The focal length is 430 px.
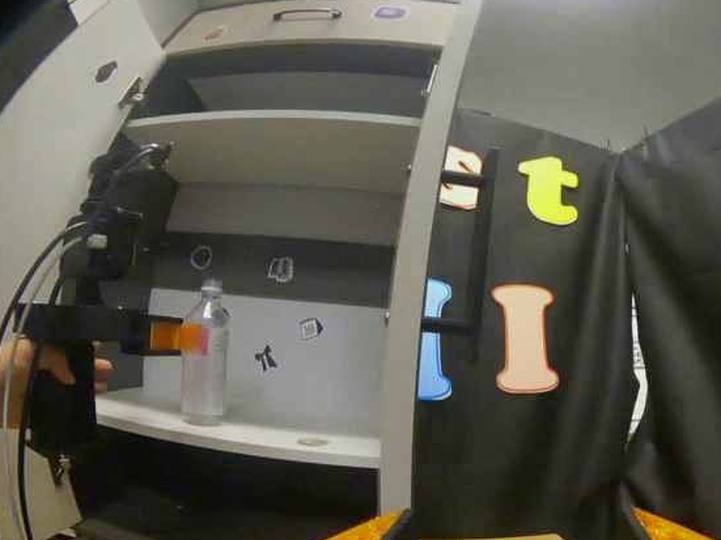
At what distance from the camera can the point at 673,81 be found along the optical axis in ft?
3.92

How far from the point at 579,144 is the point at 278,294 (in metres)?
1.04

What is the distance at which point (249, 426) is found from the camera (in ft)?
1.70

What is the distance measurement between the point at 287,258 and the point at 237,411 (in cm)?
29.3

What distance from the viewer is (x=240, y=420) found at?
553 mm

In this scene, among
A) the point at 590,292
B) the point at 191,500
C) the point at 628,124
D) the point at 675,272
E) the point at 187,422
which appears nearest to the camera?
the point at 187,422

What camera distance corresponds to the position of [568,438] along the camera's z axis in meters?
0.84

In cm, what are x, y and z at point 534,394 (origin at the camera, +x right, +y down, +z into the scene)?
(39.8, 33.0, 87.2)

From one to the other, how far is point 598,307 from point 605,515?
651 mm

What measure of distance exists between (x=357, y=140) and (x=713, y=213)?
77.0cm

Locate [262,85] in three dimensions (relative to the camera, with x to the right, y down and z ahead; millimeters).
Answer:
(-206, -367, 664)

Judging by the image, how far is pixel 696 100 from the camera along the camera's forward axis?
1152 millimetres

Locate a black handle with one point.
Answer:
(479, 251)

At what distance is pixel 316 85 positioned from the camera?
65.8 cm

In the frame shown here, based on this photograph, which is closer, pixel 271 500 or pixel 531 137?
pixel 271 500

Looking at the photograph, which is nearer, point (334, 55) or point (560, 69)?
point (334, 55)

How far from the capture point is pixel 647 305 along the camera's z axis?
2.815 feet

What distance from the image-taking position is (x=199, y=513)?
1.904 feet
